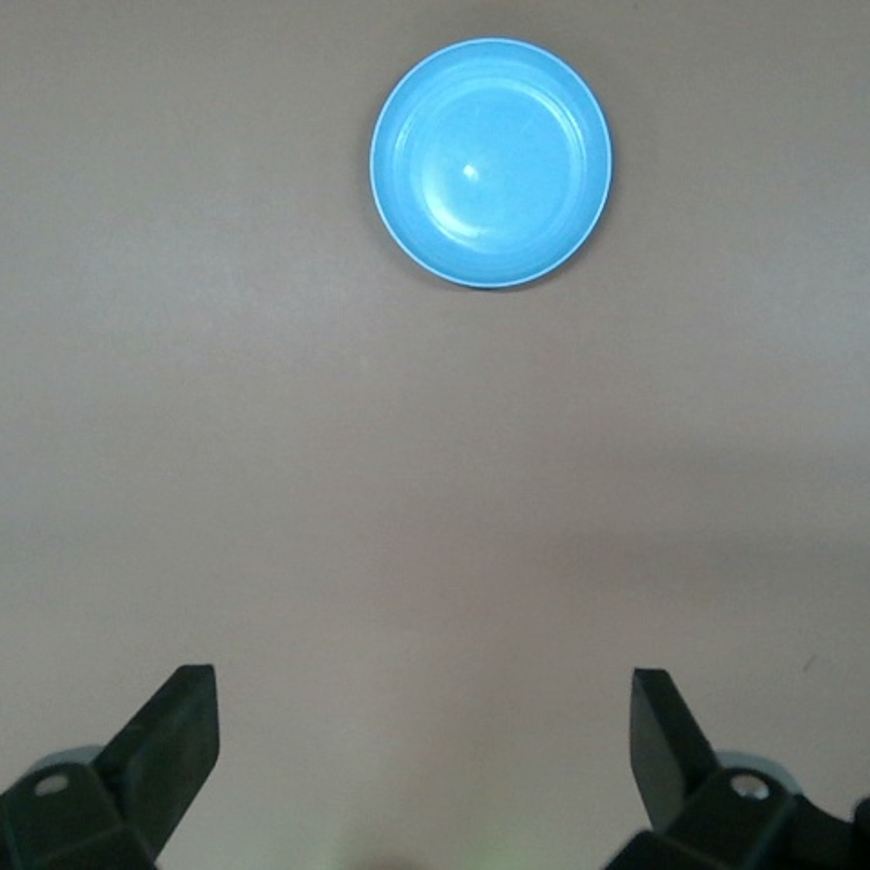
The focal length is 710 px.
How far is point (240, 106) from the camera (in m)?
0.601
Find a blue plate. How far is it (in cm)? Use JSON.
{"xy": [492, 144], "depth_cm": 59.5}
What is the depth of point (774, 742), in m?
0.667
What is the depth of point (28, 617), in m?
0.663
